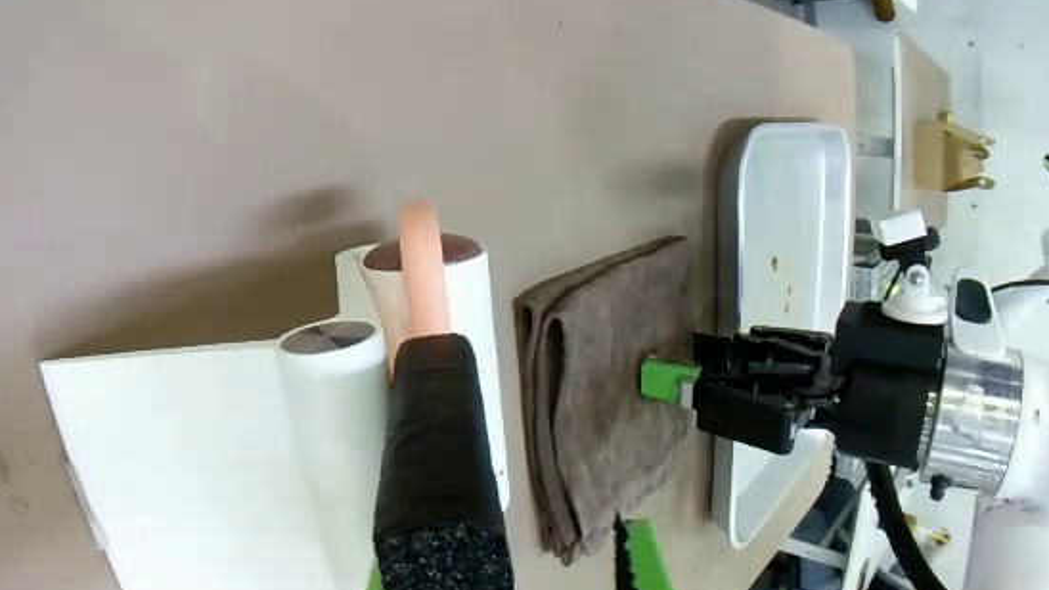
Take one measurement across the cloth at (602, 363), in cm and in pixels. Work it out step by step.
Real size ≈ 17.3 cm
Edge pixels: (602, 259), (602, 543)
Size in pixels = 543 - 259 = 284 px
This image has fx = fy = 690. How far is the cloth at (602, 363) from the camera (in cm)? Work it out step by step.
Depth = focal length * real size / size in pixels = 690 * 17.3 / 284 = 42.0 cm
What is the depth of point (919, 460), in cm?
32.0
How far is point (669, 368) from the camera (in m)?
0.396
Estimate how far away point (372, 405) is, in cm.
15.7
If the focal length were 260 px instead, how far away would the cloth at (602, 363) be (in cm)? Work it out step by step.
Depth = focal length * real size / size in pixels = 260 * 17.3 / 284 = 15.8 cm
